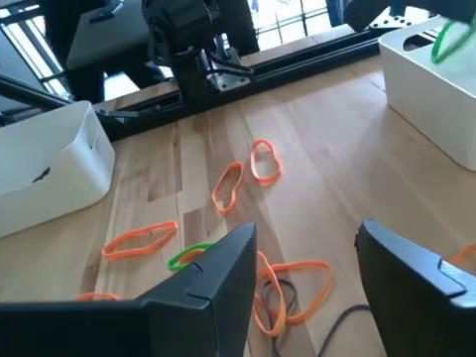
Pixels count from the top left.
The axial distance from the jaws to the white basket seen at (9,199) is 0.22 m.
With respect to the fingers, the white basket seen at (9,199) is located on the left.
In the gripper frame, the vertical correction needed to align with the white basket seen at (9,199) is 0.09 m down.
